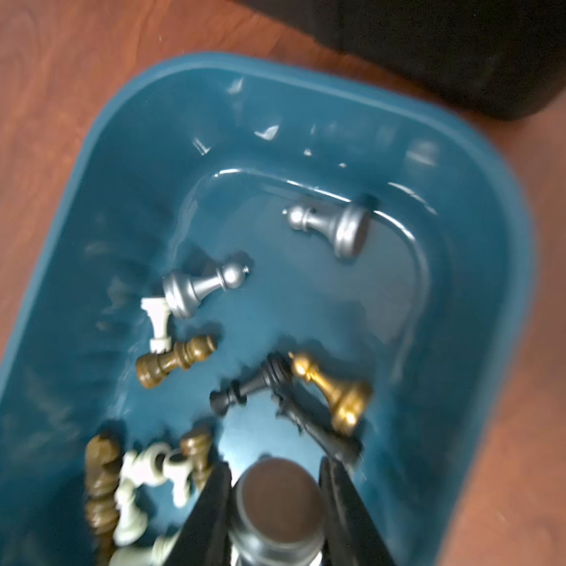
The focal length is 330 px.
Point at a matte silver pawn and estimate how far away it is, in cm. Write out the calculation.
Position in the image: (186, 290)
Edges: (165, 297), (240, 285)
Span in pixels = √((240 − 165)² + (297 − 285)²) = 76 px
True span ≈ 3.8 cm
Depth = focal length × true span / span in pixels = 330 × 3.8 / 76 = 16.5 cm
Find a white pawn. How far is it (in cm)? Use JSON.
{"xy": [133, 519], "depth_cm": 17.4}
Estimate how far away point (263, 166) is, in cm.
17.3
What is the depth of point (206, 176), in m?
0.18
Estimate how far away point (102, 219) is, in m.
0.15
